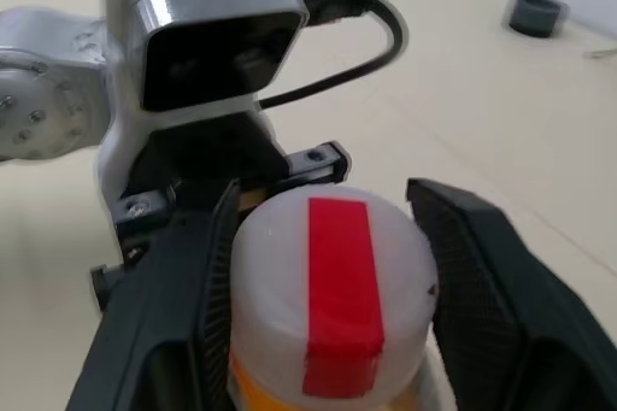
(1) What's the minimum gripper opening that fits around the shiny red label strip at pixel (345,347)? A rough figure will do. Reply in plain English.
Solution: The real-world width of the shiny red label strip at pixel (345,347) is close to 0.01 m.
